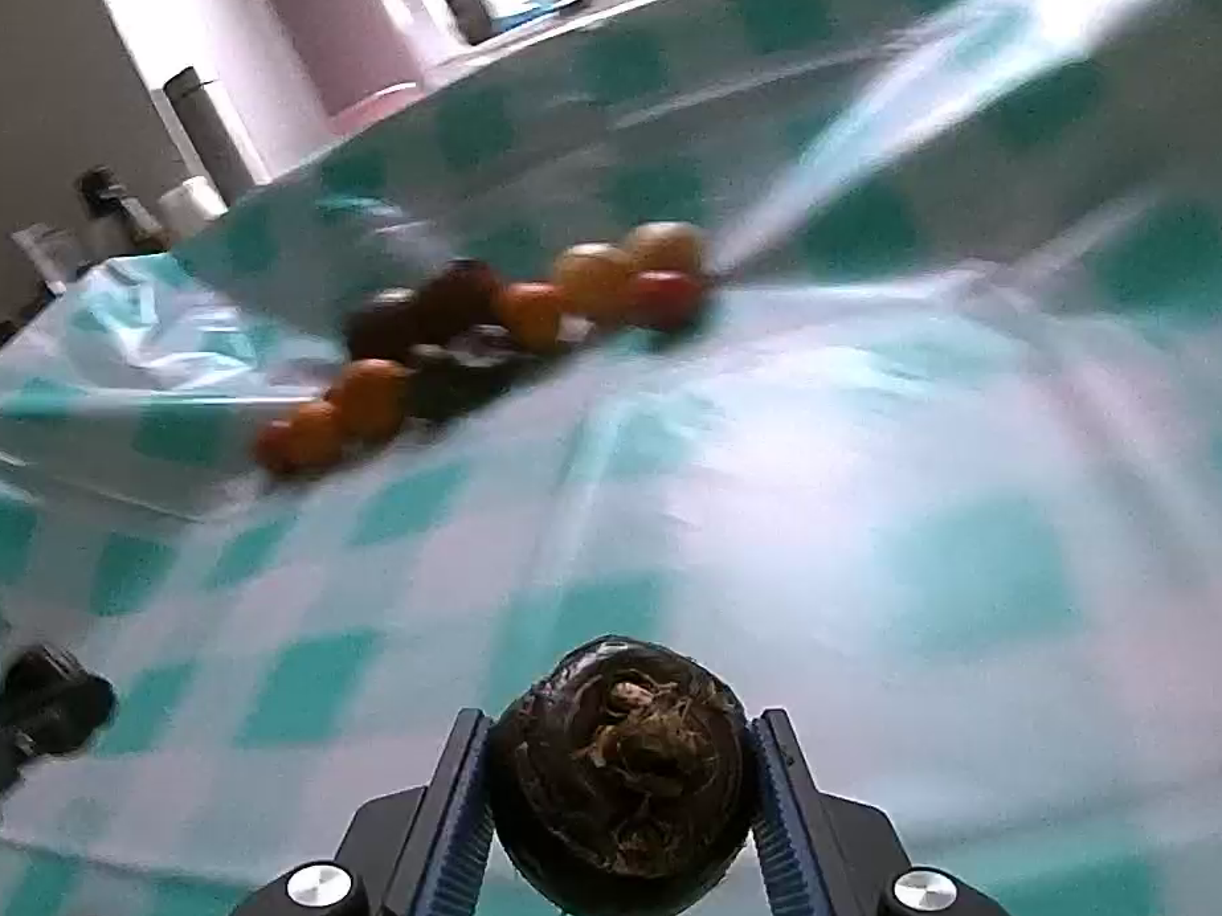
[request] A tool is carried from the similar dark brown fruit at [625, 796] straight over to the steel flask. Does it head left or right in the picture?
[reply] Left.
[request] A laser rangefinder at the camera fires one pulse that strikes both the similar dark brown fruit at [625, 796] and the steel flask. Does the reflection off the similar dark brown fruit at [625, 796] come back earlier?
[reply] Yes.
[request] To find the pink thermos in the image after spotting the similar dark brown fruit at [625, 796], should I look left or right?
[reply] Left.
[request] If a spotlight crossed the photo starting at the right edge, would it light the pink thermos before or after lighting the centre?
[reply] After.
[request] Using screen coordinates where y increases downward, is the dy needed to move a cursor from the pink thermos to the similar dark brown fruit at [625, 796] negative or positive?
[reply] Positive.
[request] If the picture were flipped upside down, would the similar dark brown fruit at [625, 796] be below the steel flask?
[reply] No.
